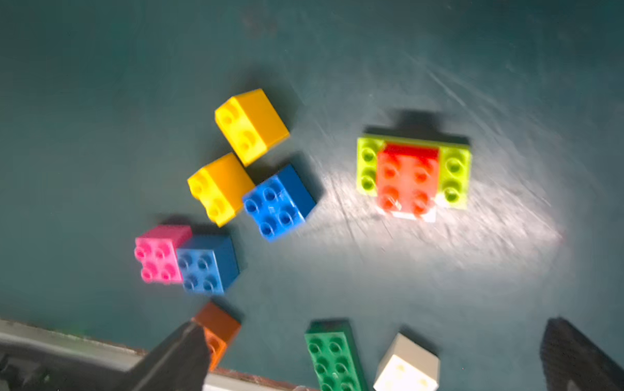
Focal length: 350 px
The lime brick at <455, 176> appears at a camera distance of 7 inches.
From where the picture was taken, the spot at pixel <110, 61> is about 10 inches away.
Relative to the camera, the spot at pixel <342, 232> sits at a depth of 9 inches.
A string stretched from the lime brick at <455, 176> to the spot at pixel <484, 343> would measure 4 inches.
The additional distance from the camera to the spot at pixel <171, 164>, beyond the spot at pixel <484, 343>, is 2 inches.
